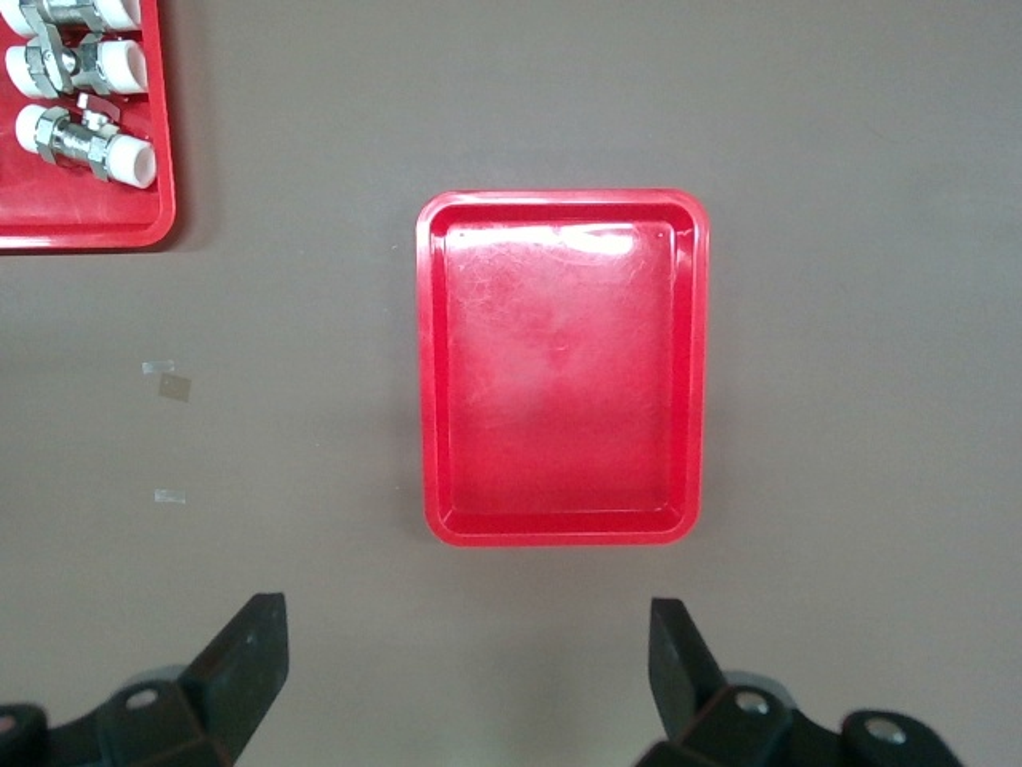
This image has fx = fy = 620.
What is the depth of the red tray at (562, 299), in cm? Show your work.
Real size ≈ 32.9 cm
Edges: (562, 190), (562, 544)
Apparent size = 544 - 190 = 354 px
Distance from the camera = focal length * real size / apparent size = 620 * 32.9 / 354 = 57.6 cm
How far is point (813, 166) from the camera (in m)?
0.574
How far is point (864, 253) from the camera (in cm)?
58.6
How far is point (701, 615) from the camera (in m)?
0.638
